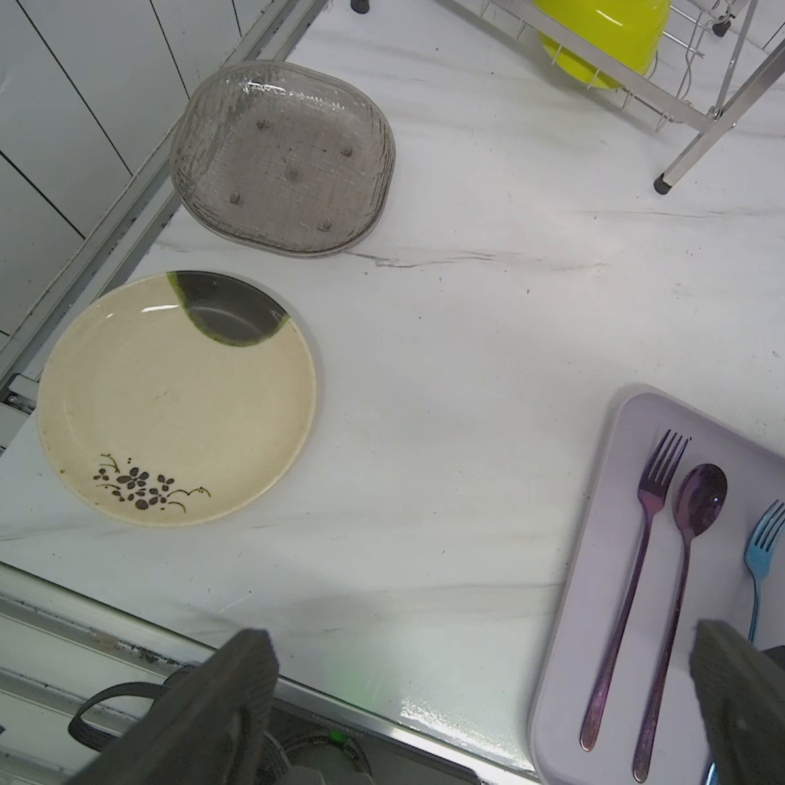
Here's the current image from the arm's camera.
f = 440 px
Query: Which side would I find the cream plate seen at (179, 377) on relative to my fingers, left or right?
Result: left
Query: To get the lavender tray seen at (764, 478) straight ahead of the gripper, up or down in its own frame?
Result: down
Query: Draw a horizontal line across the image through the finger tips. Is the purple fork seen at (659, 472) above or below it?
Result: above
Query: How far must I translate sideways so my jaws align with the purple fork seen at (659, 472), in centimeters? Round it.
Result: 16 to the right
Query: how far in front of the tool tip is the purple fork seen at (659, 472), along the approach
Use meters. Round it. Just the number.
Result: 0.22
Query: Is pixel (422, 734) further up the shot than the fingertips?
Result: no
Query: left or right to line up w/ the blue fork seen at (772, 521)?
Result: right
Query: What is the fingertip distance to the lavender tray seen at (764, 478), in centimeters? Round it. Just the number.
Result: 38
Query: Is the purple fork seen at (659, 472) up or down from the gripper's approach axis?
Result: down
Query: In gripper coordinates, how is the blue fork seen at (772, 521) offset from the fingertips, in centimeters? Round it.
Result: 26 to the right / 16 down / 21 forward
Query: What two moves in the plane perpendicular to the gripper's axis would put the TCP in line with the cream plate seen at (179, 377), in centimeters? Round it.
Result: 18 to the left / 3 down
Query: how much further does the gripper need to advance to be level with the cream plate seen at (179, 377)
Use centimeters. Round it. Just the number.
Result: 19
